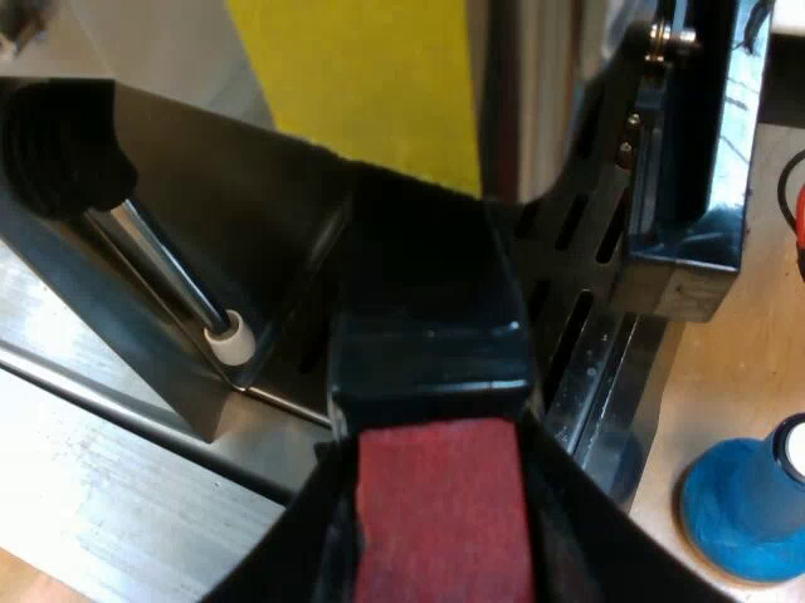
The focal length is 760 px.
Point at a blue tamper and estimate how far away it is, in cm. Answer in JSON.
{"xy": [742, 509], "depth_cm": 25.2}
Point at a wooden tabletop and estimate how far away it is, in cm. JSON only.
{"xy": [742, 352], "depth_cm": 30.8}
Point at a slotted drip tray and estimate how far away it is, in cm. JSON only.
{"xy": [572, 258], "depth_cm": 27.1}
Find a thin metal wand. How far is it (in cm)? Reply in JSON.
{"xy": [170, 277], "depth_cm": 19.7}
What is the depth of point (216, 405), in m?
0.252
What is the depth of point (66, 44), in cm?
9.5
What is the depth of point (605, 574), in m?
0.077
